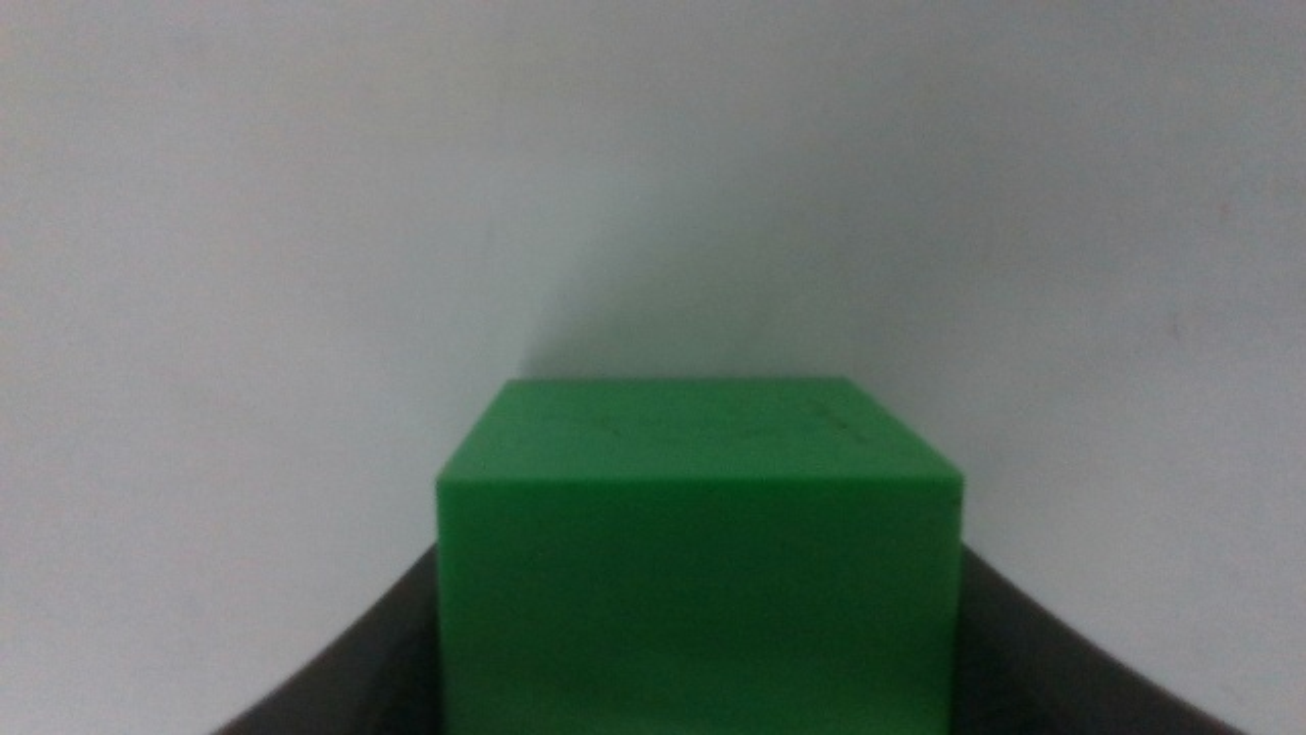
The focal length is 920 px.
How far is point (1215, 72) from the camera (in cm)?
14.1
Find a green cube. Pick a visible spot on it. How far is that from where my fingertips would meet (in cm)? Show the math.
Where the fingertips would meet: at (683, 608), depth ≈ 11.9 cm
Green cube: at (700, 527), depth ≈ 8.9 cm
Forward = object depth − fingertip depth = 8.9 − 11.9 = -3.0 cm
Right of the fingertips ≈ 0.1 cm
Down from the fingertips ≈ -1.6 cm
Distance = √(forward² + right² + down²) = √((-3.0)² + 0.1² + (-1.6)²) = 3.4 cm
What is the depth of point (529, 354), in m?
0.141
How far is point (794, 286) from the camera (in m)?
0.142
